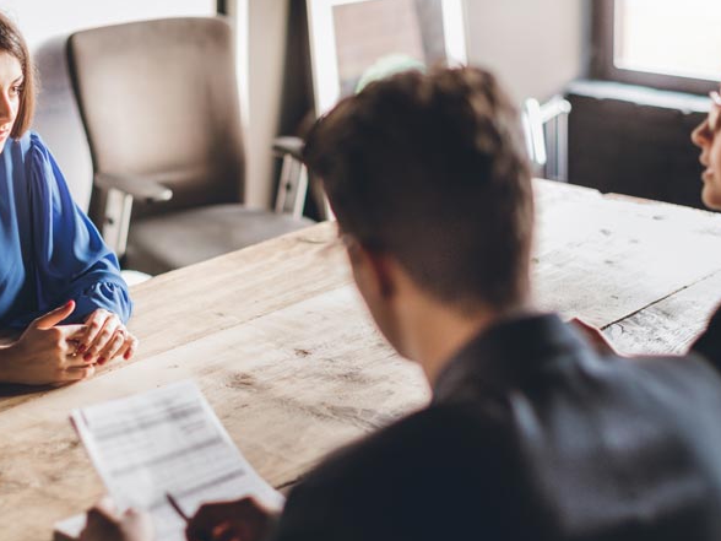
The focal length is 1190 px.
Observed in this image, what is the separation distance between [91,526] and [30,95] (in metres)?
1.13

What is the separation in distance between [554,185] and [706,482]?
7.00ft

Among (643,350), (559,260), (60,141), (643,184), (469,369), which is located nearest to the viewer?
(469,369)

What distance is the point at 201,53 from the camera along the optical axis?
349cm

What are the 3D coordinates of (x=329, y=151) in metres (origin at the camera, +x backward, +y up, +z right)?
(-1.03, 0.10, -0.03)

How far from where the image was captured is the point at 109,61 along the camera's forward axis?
3.29 meters

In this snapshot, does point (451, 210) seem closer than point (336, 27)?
Yes

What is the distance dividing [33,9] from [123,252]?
2.42ft

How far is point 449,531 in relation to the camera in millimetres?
835

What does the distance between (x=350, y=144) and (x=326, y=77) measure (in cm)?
314

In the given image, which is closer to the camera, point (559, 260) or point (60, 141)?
point (559, 260)

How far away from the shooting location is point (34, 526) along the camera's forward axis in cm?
142

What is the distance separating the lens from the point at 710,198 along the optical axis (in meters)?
1.70

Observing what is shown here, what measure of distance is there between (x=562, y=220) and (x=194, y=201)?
1.26 metres

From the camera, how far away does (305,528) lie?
0.87 metres

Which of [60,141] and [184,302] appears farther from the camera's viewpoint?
[60,141]

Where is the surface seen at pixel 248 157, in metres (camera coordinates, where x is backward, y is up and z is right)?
(-3.84, 0.36, -0.36)

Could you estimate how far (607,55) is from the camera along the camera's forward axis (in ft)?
16.7

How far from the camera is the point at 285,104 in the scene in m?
4.13

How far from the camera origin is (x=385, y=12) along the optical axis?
4.27m

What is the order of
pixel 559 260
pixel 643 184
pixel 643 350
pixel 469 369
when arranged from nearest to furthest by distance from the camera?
pixel 469 369 < pixel 643 350 < pixel 559 260 < pixel 643 184

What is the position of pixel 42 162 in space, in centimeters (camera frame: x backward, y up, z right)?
(-223, 20, -60)

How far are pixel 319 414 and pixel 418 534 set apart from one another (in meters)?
0.93
